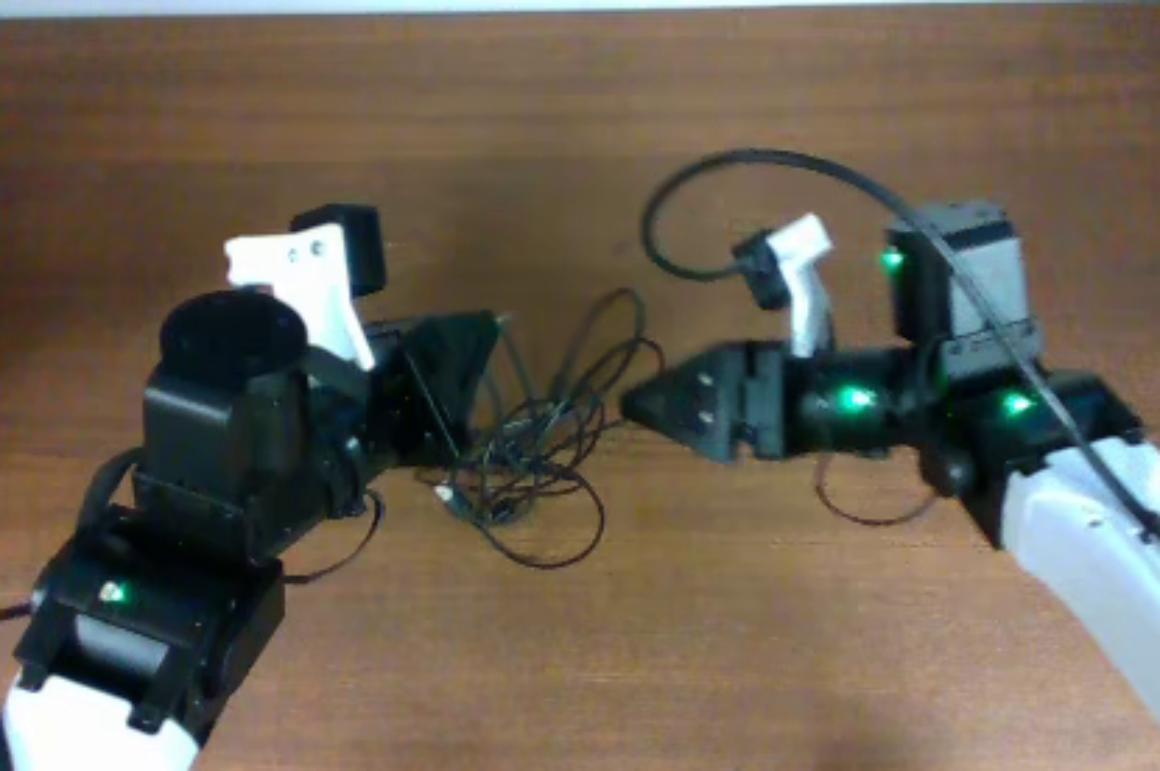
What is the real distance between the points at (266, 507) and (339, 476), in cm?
4.2
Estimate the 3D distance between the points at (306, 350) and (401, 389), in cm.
9.7
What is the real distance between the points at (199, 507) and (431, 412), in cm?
12.4
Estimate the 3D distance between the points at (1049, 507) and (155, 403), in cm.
37.2
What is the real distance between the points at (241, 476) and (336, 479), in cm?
7.1
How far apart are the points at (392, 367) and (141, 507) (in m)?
0.132
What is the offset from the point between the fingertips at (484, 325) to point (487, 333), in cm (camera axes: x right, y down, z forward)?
0.2, 0.5, -0.6
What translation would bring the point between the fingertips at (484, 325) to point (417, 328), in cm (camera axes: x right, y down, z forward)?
-2.7, 0.7, -9.5
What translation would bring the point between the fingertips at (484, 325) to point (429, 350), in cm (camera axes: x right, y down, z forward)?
-2.1, 1.8, -9.8
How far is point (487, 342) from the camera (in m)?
0.682
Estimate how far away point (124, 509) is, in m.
0.535
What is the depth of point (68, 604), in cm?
48.8
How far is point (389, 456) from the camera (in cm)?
60.5
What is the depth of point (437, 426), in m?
0.596
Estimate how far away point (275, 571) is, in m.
0.521
